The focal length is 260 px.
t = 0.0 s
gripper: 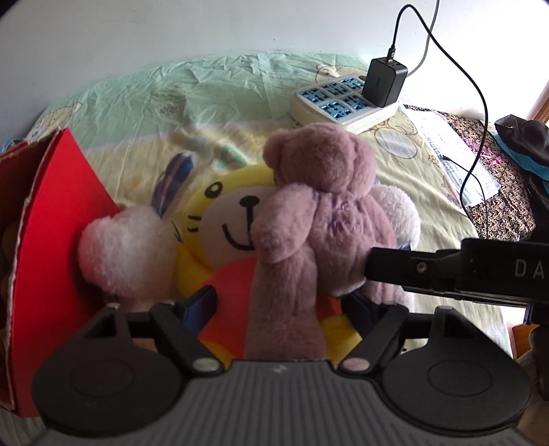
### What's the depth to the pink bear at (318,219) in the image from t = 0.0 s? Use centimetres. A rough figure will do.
13 cm.

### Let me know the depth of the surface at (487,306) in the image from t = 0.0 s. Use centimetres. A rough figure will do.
21 cm.

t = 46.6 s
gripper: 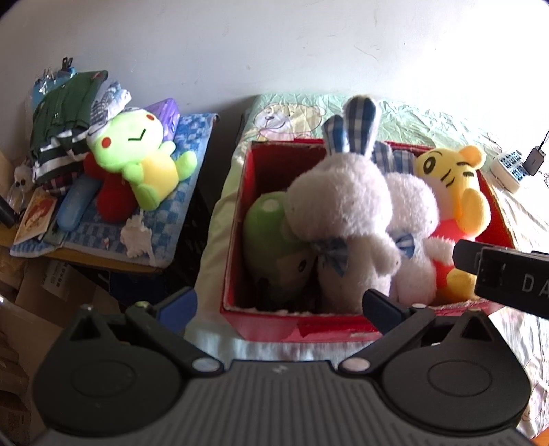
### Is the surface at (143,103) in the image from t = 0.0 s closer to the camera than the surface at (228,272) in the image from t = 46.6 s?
No.

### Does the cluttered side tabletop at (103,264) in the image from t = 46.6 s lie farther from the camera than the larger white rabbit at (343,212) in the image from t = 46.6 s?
Yes.

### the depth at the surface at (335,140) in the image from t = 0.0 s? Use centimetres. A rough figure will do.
13 cm.

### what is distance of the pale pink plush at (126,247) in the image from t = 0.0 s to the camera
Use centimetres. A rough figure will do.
13 cm.

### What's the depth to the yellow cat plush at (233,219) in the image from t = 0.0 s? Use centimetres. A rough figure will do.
16 cm.

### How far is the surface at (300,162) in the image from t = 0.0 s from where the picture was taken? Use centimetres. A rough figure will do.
13 cm.

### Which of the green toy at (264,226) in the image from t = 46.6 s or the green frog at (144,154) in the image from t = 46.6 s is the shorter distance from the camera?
The green toy.

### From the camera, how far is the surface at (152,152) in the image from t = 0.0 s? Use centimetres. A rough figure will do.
28 cm.

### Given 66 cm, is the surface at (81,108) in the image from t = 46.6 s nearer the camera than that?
Yes.

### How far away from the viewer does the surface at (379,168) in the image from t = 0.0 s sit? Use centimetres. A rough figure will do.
29 cm.

